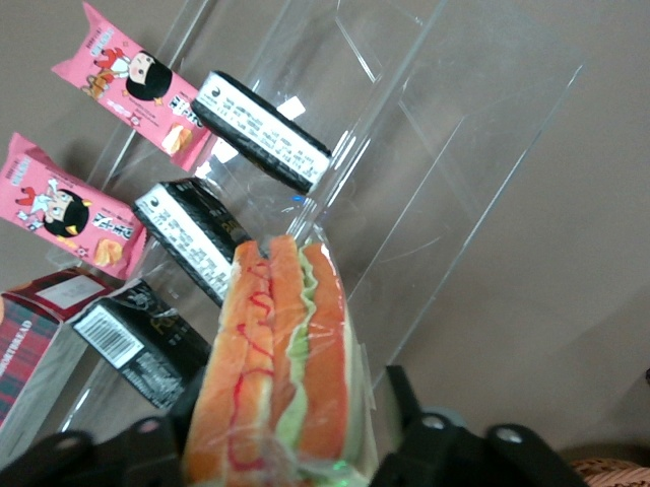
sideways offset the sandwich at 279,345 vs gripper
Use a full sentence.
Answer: The sideways correction needed to align the end effector with the sandwich at 279,345 is 7 millimeters to the left.
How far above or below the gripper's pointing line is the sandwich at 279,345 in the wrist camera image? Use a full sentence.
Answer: In the gripper's own frame, the sandwich at 279,345's up/down displacement from the approach line is 21 millimeters up.
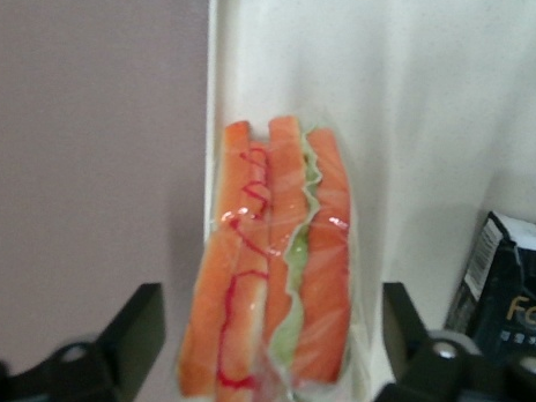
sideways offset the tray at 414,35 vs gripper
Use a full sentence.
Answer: The sideways correction needed to align the end effector with the tray is 56 millimeters to the right.
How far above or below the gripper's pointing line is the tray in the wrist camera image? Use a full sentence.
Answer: In the gripper's own frame, the tray's up/down displacement from the approach line is 93 millimeters up.
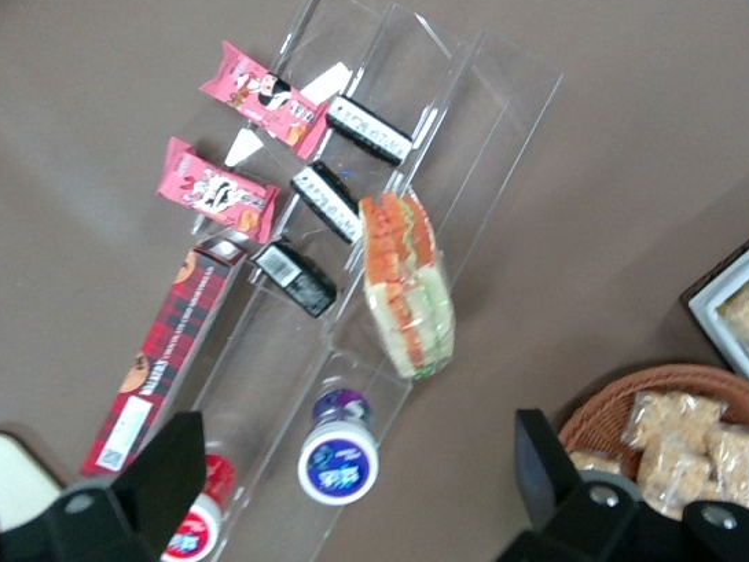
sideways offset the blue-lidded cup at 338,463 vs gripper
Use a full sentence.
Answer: The sideways correction needed to align the end effector with the blue-lidded cup at 338,463 is 32 millimeters to the left.
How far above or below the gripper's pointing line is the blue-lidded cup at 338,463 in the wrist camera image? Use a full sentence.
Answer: In the gripper's own frame, the blue-lidded cup at 338,463's up/down displacement from the approach line is 134 millimeters down.
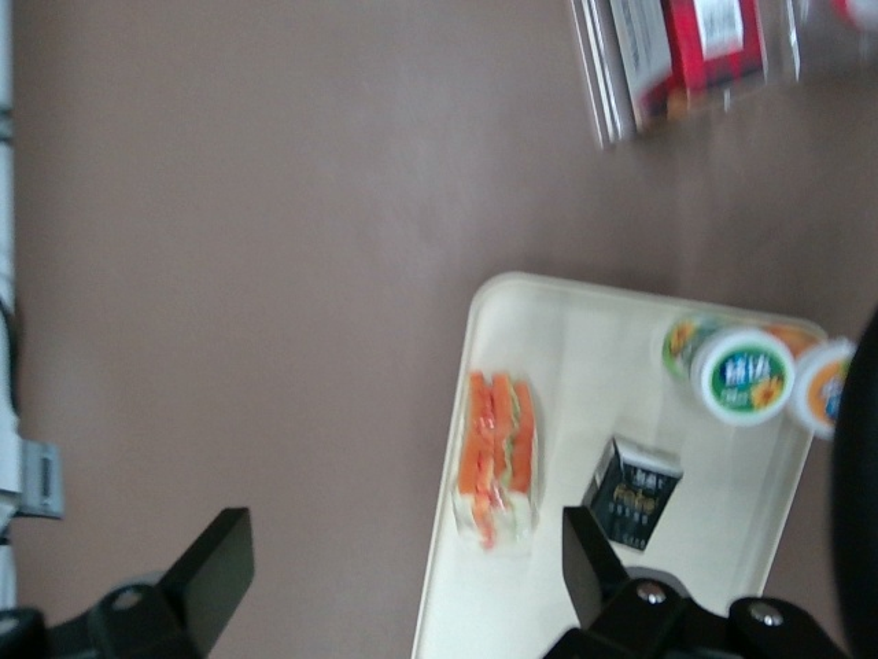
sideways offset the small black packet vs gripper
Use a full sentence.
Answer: The sideways correction needed to align the end effector with the small black packet is 146 millimeters to the right.
